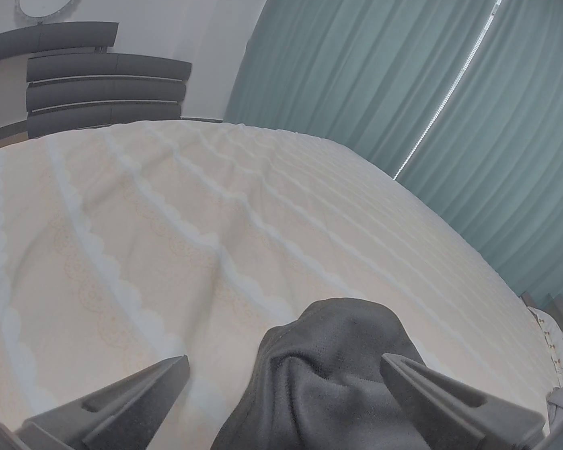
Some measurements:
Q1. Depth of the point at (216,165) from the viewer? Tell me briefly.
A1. 11.7 inches from the camera.

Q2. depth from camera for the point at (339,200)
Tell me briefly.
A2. Depth: 15.1 inches.

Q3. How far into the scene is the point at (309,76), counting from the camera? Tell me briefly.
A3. The depth is 56.5 inches.

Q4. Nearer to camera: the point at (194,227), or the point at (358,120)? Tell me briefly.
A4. It looks like the point at (194,227) is nearer.

